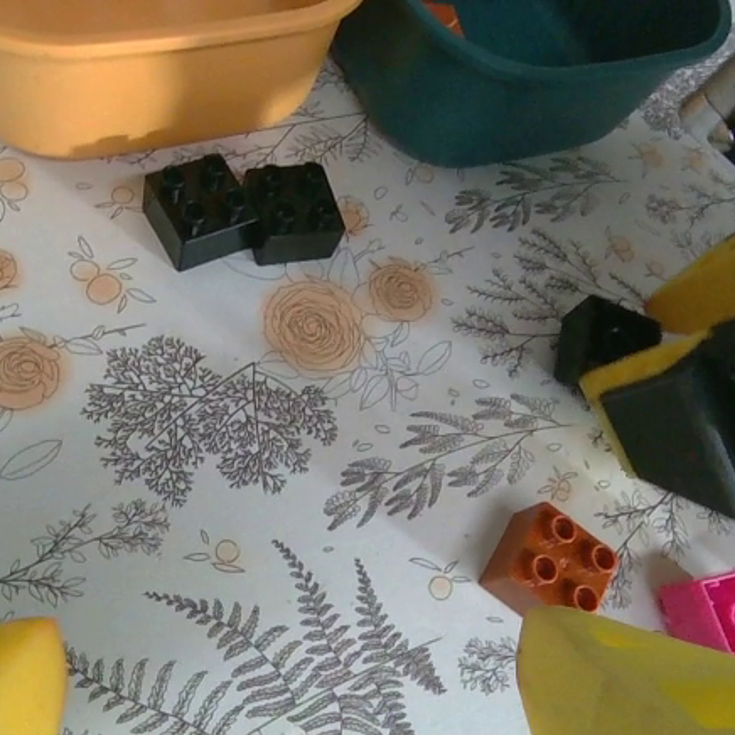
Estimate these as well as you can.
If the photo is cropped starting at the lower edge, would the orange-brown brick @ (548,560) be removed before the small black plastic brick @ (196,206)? yes
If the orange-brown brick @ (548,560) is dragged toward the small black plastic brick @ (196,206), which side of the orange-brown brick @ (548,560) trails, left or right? right
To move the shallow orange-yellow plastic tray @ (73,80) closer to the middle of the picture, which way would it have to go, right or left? right
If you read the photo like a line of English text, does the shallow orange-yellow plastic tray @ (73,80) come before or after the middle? before
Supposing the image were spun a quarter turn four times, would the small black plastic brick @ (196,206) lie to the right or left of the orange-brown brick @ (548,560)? left
